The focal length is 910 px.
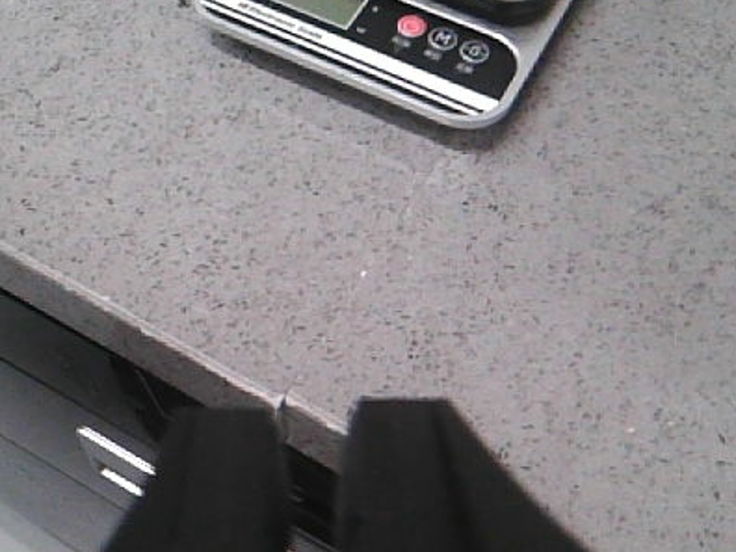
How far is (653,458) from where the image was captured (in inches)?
12.63

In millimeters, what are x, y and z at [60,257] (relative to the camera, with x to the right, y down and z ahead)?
(-117, -7, 340)

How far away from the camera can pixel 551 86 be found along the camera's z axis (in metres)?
0.403

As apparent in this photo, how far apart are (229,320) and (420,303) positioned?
0.233ft

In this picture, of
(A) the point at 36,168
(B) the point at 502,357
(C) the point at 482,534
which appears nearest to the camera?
(C) the point at 482,534

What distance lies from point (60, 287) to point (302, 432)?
0.345 ft

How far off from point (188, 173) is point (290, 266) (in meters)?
0.060

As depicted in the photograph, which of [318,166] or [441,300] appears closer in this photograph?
[441,300]

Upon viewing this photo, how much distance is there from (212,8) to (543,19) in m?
0.141

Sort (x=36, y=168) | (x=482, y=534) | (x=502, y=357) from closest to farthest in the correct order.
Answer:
(x=482, y=534), (x=502, y=357), (x=36, y=168)

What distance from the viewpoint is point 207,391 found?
335 mm

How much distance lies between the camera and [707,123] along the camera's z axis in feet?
1.307

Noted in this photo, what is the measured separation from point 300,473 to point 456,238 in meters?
0.117

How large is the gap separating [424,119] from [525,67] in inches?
1.80

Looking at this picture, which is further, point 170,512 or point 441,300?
point 441,300

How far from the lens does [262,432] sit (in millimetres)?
101

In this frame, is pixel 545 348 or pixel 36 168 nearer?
pixel 545 348

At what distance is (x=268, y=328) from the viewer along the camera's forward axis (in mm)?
332

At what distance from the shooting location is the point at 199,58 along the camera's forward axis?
39.7 cm

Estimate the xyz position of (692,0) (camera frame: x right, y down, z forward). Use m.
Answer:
(0.151, -0.129, 0.438)

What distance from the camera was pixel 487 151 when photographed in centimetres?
38.2

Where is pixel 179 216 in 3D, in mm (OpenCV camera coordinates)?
(-74, -23, 354)

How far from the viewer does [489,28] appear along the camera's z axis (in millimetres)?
387
